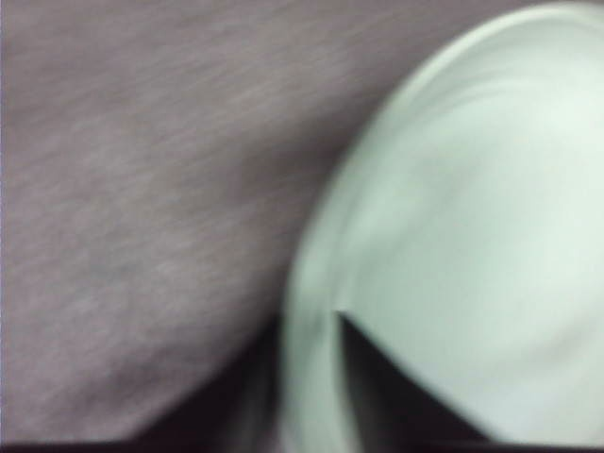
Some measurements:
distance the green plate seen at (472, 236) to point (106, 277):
132 millimetres
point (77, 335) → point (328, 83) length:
110 millimetres
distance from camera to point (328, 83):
141 millimetres
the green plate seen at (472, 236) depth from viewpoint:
170 millimetres
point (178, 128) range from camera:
131 millimetres
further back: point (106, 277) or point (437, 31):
point (437, 31)
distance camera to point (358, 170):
141 millimetres
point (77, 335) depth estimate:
128 millimetres
